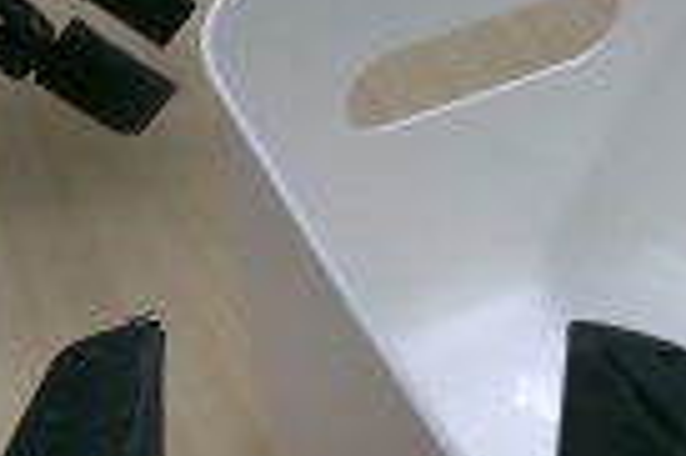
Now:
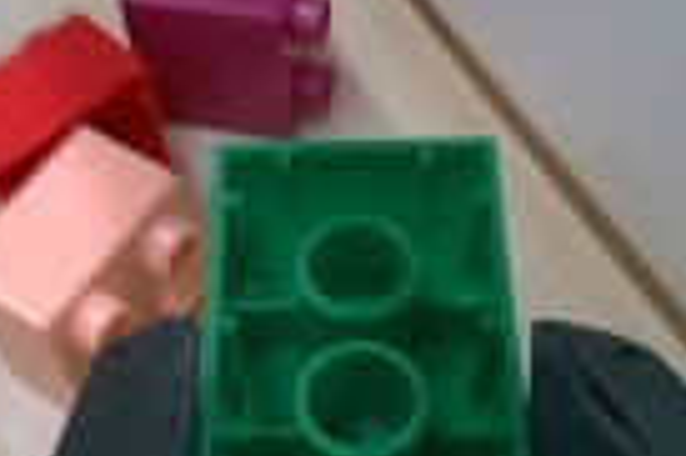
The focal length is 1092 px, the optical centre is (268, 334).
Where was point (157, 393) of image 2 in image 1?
on the gripper
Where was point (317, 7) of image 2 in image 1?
out of view
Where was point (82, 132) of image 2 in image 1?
out of view
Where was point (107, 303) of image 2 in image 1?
out of view
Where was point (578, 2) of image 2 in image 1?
out of view
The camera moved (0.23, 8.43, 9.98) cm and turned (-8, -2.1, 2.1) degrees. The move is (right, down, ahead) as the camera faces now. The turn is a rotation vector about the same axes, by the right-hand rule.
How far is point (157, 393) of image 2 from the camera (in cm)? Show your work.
Same point in image 1: it moves with the camera, so can't triangulate
Estimated depth ≈ 8.8 cm
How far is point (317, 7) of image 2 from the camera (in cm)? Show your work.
Same point in image 1: out of view, so can't triangulate
Estimated depth ≈ 18.2 cm
